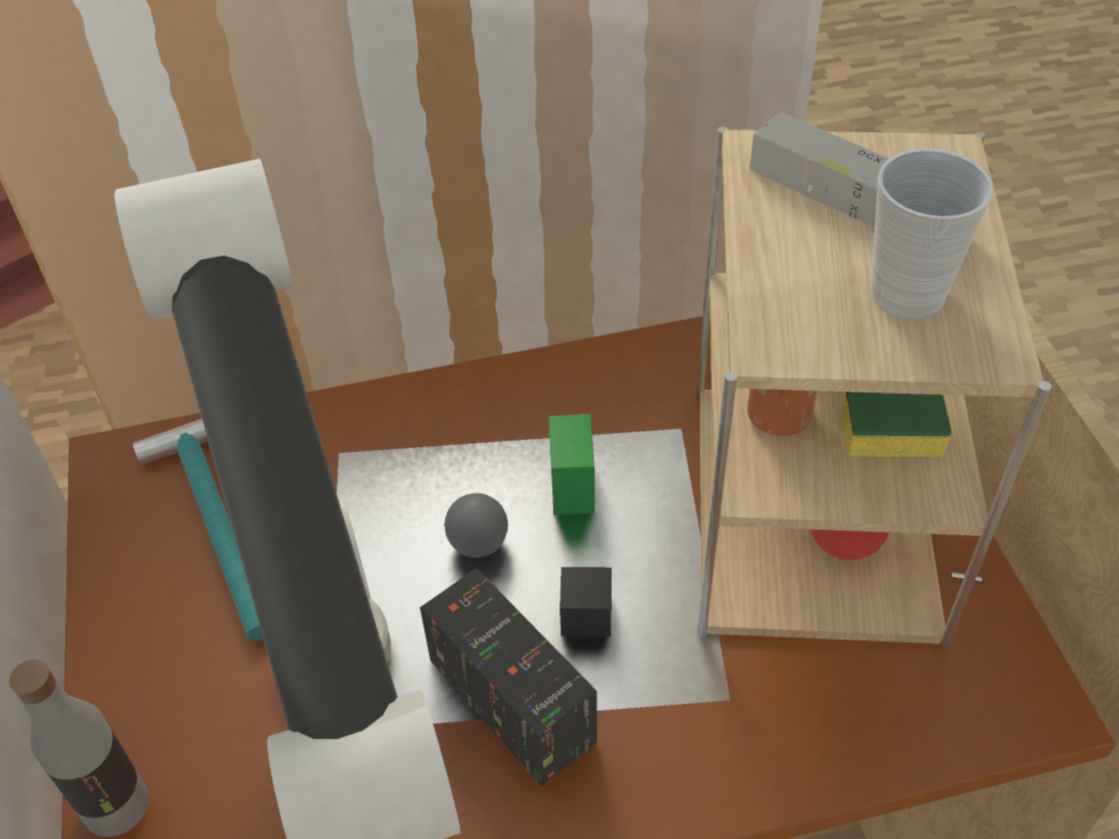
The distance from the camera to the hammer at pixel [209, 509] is 1.33 m.
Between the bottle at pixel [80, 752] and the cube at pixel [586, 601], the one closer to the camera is the bottle.
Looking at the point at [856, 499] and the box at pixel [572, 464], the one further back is the box at pixel [572, 464].
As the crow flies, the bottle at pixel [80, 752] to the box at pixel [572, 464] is 0.53 m.
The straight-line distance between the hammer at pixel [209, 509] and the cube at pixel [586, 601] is 0.42 m.
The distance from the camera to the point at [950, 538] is 1.32 m.
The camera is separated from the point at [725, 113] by 1.59 m.
